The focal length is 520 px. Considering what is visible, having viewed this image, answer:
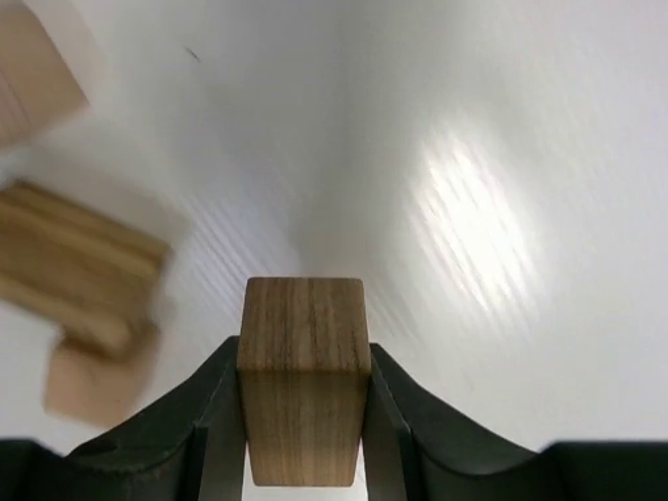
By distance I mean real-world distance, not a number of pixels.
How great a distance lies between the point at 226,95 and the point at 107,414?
0.381 feet

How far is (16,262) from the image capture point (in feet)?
0.508

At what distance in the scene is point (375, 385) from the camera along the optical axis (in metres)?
0.108

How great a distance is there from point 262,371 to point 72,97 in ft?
0.355

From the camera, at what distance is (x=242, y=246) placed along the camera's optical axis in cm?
18.0

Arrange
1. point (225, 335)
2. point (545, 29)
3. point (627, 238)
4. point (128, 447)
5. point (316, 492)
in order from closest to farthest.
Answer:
1. point (128, 447)
2. point (545, 29)
3. point (627, 238)
4. point (225, 335)
5. point (316, 492)

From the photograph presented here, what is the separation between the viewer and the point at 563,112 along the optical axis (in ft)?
0.524

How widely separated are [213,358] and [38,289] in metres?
0.074

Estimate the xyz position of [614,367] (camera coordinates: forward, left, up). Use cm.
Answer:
(19.0, -10.3, -4.3)

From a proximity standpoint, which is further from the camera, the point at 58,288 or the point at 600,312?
the point at 600,312

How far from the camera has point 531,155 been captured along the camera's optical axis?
0.165 meters

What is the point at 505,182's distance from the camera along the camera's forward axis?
0.551 feet

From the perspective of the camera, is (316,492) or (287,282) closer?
(287,282)

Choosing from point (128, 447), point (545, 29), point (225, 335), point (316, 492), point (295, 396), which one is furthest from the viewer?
point (316, 492)

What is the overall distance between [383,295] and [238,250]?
0.053 meters

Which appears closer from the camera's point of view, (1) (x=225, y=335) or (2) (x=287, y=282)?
(2) (x=287, y=282)

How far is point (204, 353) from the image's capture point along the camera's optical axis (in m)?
0.197

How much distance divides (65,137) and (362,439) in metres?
0.135

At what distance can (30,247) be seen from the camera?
155 mm

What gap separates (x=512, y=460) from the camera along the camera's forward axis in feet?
0.215

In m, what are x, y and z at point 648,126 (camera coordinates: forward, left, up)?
(0.160, -0.094, 0.037)

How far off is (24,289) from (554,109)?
172 millimetres

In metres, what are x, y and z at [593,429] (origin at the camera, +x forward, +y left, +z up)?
(0.201, -0.101, -0.070)
